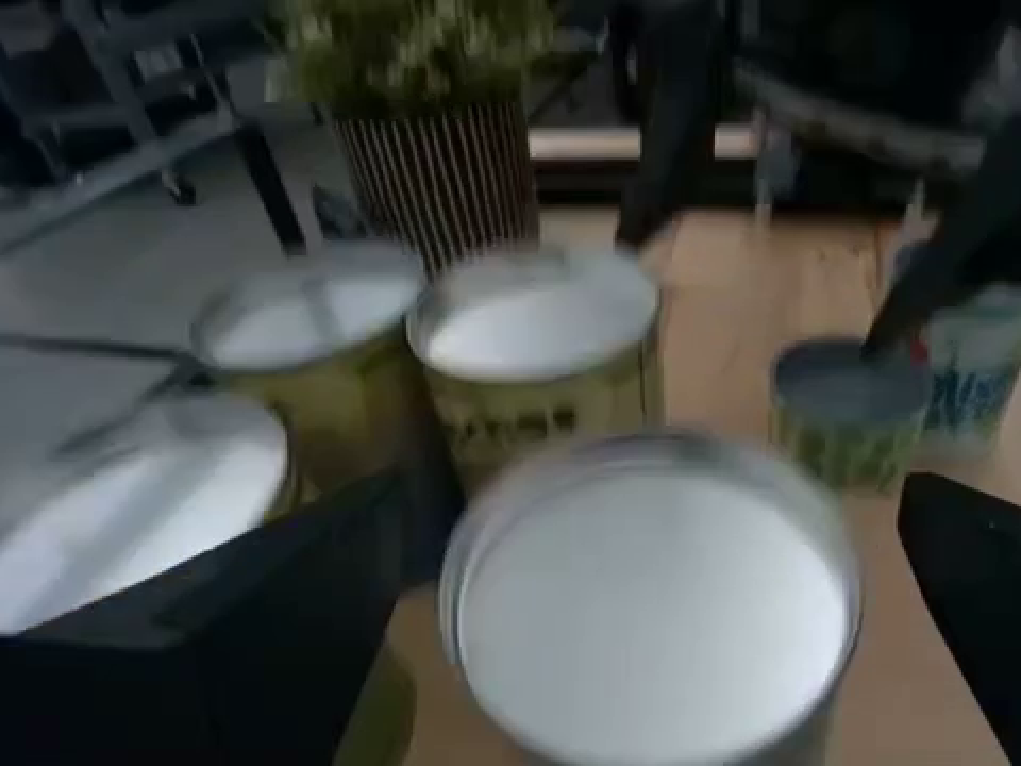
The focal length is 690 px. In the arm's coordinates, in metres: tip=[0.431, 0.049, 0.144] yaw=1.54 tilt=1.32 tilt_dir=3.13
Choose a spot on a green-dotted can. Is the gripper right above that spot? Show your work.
Green-dotted can: at (847, 413)
Going straight down, the gripper lands at: (675, 563)
Offset right in the picture ≈ 0.079 m
Offset up in the picture ≈ 0.145 m
Picture right, in the arm's axes = (cos(yaw), sin(yaw)) = (cos(1.54), sin(1.54)) = (0.031, 1.000)
Picture up, in the arm's axes = (-sin(yaw), cos(yaw)) = (-1.000, 0.031)
Move = offset right × picture right + offset up × picture up = 0.079 × (0.031, 1.000) + 0.145 × (-1.000, 0.031) = (-0.143, 0.083) m
Target = tip + move = (0.431, 0.049) + (-0.143, 0.083) = (0.288, 0.132) m
Length of the move = √((-0.143)² + 0.083²) = 0.165 m
Lined up (within 0.02 m)? 0.165 ≥ 0.02, so no
